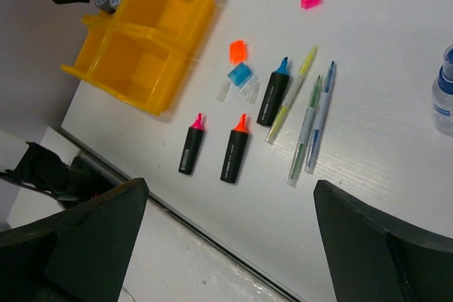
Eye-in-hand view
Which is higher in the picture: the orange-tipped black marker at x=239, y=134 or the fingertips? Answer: The orange-tipped black marker at x=239, y=134 is higher in the picture.
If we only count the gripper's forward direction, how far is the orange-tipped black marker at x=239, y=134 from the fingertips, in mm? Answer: Looks like 196 millimeters.
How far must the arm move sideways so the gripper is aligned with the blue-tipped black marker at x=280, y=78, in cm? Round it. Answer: Estimate: 6 centimeters right.
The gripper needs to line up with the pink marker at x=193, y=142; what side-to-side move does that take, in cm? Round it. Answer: Roughly 7 centimeters left for the pink marker at x=193, y=142.
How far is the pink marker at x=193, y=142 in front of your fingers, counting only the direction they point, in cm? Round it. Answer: 22 centimeters more.
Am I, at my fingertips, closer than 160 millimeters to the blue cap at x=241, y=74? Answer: no
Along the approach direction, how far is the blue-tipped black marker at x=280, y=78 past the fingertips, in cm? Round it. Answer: 24 centimeters forward.
